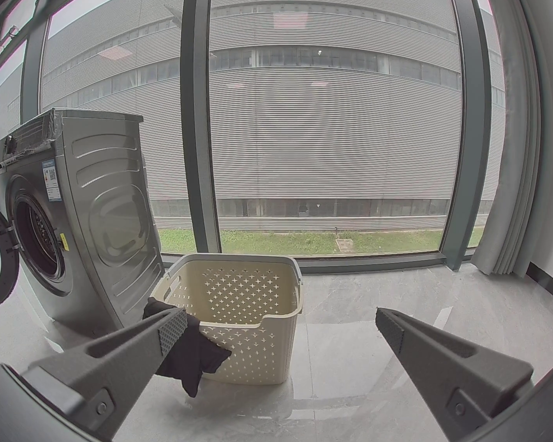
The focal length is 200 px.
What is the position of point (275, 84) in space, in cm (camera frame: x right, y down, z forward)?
(-0.2, -61.4, 79.4)

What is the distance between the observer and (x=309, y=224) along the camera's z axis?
1.066 metres

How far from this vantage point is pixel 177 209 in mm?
1040

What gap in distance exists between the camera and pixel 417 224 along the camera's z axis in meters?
1.060

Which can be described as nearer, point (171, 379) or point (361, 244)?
point (171, 379)

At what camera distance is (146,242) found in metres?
0.747

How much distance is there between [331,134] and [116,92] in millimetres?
1194

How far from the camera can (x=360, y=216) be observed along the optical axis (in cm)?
104.4

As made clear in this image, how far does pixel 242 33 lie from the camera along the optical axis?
69.1 cm

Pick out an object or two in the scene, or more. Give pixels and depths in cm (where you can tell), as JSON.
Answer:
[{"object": "basket", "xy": [244, 314], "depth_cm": 72.1}, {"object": "dark garment", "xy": [189, 349], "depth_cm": 42.1}, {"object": "curtain", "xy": [518, 142]}]

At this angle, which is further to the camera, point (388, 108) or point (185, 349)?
point (388, 108)

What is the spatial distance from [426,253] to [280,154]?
3.664ft

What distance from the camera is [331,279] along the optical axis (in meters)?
1.056

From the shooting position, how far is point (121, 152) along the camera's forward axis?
577mm

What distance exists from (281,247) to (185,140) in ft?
2.404

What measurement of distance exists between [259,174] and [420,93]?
0.929 m

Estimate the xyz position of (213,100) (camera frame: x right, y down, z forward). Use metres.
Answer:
(-0.293, -0.559, 0.823)
